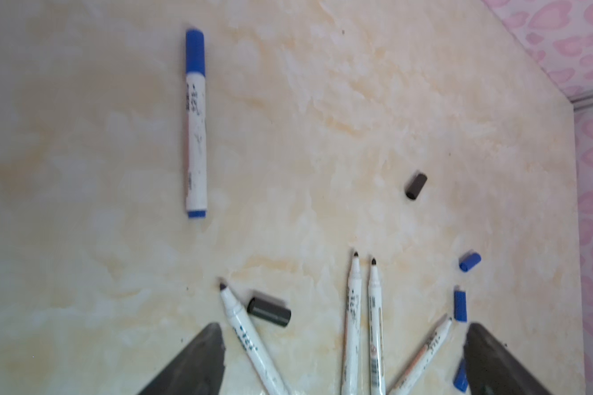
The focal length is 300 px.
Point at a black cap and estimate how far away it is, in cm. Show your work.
Position in the image: (264, 310)
Opposite edges: (248, 303), (289, 319)
Apparent size = √((289 − 248)² + (319 − 303)²) = 44 px
Physical size ≈ 3.6 cm
Distance from the camera = focal length × physical size ÷ apparent size = 300 × 3.6 ÷ 44 = 24.5 cm
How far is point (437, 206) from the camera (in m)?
0.395
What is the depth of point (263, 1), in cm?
28.6
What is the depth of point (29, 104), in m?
0.183
